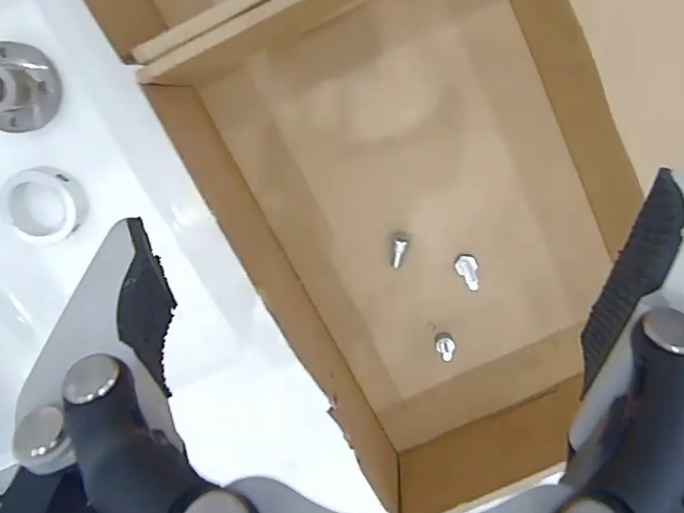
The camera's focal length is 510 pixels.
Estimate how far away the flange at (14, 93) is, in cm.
30.8
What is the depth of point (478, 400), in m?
0.368
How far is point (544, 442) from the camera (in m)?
0.327
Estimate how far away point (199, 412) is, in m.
0.369
